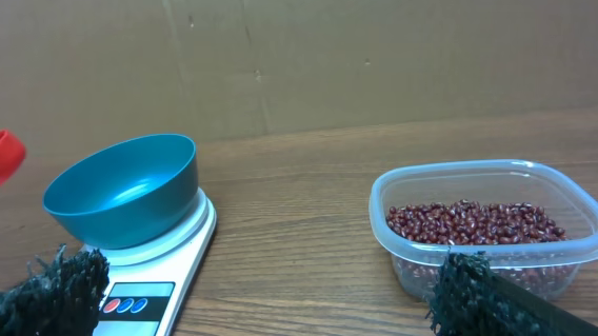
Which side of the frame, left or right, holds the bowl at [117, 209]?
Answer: Left
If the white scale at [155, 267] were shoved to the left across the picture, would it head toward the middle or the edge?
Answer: The edge
